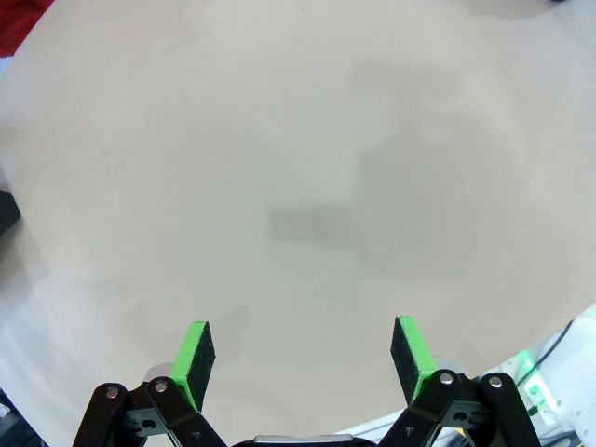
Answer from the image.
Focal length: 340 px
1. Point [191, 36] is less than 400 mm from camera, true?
Yes.
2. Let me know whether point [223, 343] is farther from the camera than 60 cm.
No.
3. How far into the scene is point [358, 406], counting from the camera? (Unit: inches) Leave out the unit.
12.5
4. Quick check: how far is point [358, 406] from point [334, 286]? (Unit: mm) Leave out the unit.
145
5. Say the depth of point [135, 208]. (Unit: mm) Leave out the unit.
294
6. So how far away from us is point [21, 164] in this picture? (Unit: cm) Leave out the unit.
30.6
